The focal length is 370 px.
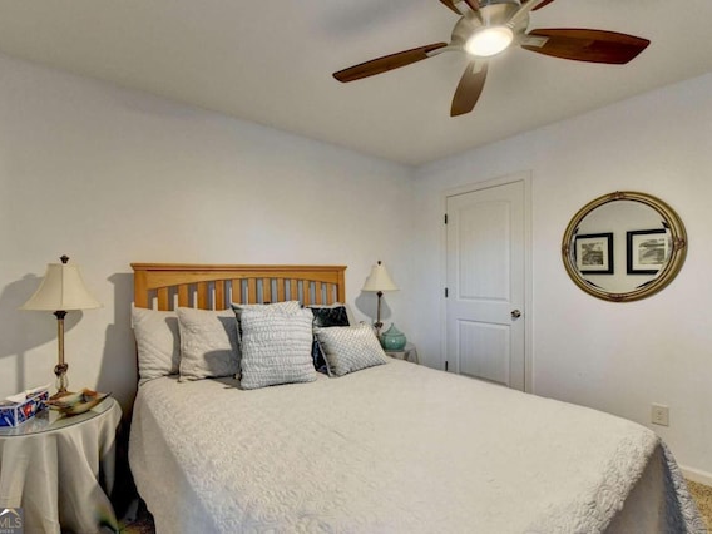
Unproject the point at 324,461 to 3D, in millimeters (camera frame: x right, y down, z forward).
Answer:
(-102, 610, 1169)

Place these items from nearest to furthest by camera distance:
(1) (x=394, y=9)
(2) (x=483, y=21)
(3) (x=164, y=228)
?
(2) (x=483, y=21), (1) (x=394, y=9), (3) (x=164, y=228)

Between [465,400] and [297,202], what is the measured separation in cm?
201

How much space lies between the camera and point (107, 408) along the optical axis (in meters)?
1.78

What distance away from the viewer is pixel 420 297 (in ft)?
12.8

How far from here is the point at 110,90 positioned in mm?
2215

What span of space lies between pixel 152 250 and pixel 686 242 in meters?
3.27

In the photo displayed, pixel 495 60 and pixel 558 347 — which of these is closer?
pixel 495 60

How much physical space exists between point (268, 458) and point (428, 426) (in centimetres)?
61

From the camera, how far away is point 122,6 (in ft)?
5.18

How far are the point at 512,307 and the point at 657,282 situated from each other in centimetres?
99

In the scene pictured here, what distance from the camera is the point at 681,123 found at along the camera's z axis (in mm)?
2330

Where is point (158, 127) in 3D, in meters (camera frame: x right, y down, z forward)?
(-1.28, -0.90, 2.38)

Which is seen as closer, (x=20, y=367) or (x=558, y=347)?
(x=20, y=367)

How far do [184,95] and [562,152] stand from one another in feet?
8.80

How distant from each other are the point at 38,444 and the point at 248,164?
2033 mm

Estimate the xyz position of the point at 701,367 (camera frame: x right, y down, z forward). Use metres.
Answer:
(2.03, 0.59, 2.26)

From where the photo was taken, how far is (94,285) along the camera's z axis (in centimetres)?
214

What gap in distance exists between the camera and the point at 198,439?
1.33 meters

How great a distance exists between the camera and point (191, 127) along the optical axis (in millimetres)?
2508

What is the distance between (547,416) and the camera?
1.54 m

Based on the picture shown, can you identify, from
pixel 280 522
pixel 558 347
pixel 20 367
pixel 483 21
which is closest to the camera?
pixel 280 522

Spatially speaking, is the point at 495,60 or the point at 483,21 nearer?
the point at 483,21
